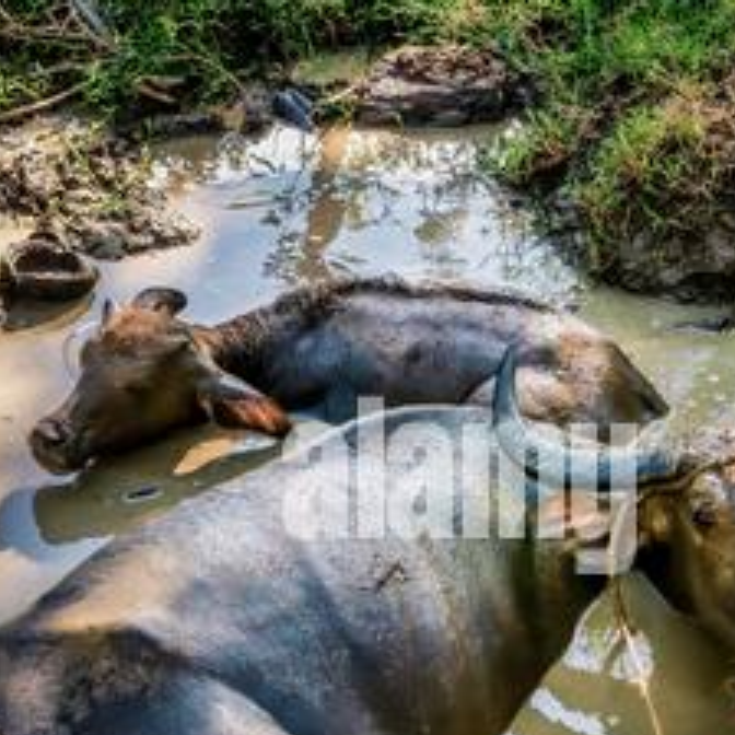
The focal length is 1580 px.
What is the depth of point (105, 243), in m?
6.574
